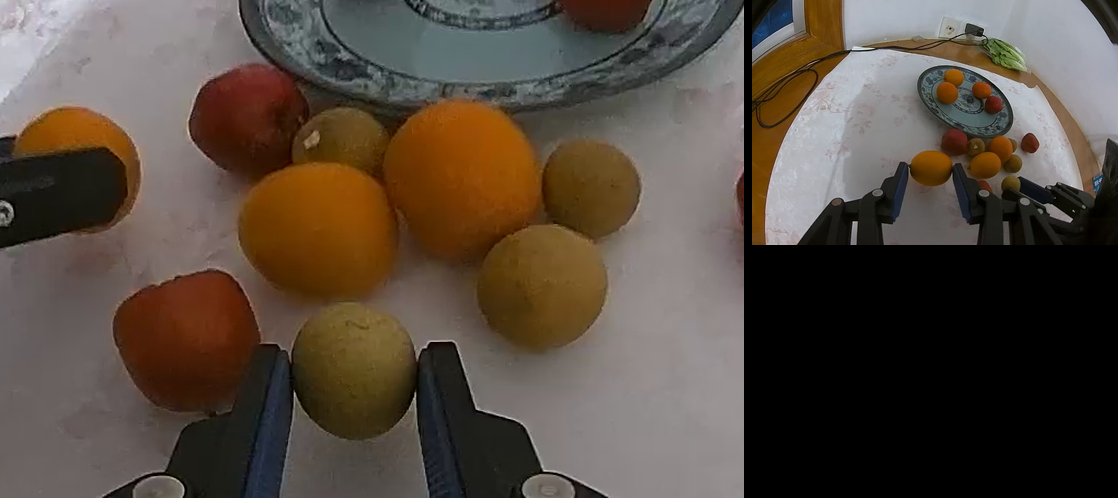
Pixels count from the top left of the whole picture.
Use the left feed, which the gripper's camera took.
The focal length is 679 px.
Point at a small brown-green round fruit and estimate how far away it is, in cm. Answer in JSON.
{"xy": [353, 371], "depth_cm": 11.2}
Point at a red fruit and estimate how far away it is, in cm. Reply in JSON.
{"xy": [186, 338], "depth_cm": 13.4}
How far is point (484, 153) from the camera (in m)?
0.140
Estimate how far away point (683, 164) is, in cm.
16.1
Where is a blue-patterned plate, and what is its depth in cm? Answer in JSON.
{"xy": [718, 2], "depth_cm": 17.7}
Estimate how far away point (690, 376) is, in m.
0.127
